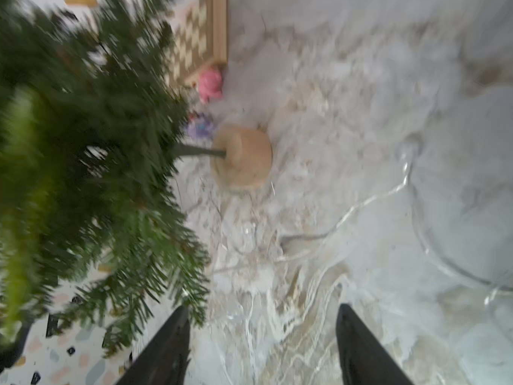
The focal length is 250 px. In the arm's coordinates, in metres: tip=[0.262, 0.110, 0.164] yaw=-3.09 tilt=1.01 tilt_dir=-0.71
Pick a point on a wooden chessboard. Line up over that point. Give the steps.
Wooden chessboard: pixel (198, 51)
Where the gripper would land: (414, 269)
Offset right in the image ≈ -0.289 m
Offset up in the image ≈ 0.290 m
Image right, in the arm's axes = (cos(yaw), sin(yaw)) = (cos(-3.09), sin(-3.09)) = (-0.999, -0.052)
Image up, in the arm's axes = (-sin(yaw), cos(yaw)) = (0.052, -0.999)
Move = offset right × image right + offset up × image up = -0.289 × (-0.999, -0.052) + 0.290 × (0.052, -0.999) = (0.304, -0.275) m
New position = tip + move = (0.262, 0.110) + (0.304, -0.275) = (0.566, -0.165) m
Length of the move = √(0.304² + (-0.275)²) = 0.410 m
Lined up before the move (within 0.02 m)? 0.410 ≥ 0.02, so no
